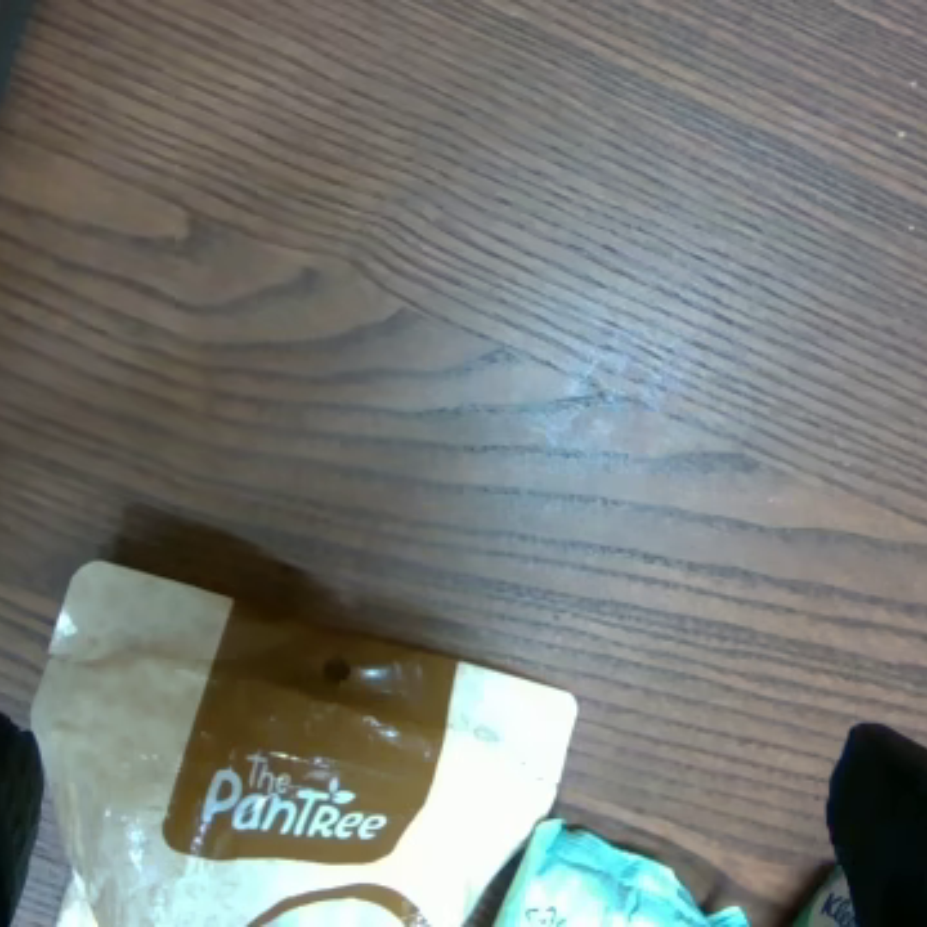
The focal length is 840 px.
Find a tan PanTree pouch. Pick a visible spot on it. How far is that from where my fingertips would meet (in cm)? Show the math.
Where the fingertips would meet: pixel (416, 760), depth ≈ 9.5 cm
Tan PanTree pouch: pixel (305, 771), depth ≈ 22.6 cm
Ahead = object depth − fingertip depth = 22.6 − 9.5 = 13.1 cm
Right of the fingertips ≈ -3.2 cm
Down from the fingertips ≈ 4.9 cm
Distance = √(ahead² + right² + down²) = √(13.1² + (-3.2)² + 4.9²) = 14.3 cm
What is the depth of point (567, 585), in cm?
26.1
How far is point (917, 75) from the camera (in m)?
0.25
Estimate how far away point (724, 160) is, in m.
0.25
